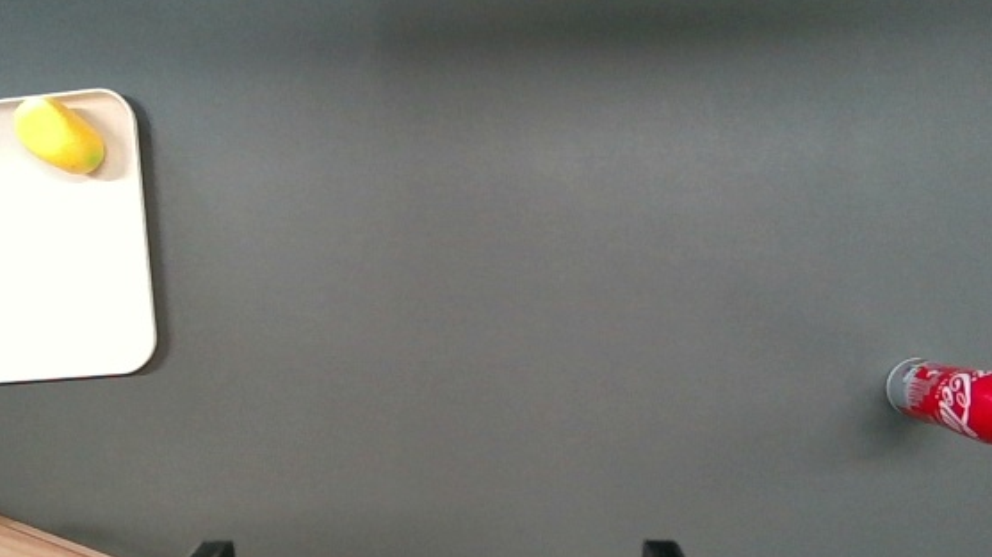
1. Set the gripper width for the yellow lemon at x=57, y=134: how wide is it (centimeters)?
I'd estimate 5.0 cm.
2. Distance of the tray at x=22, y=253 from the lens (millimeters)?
650 mm.
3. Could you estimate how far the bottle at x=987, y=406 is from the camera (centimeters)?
About 47.2 cm.
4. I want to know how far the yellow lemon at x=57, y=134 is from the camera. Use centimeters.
That's 59.8 cm.
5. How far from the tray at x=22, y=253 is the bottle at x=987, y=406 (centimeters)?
About 81.8 cm.
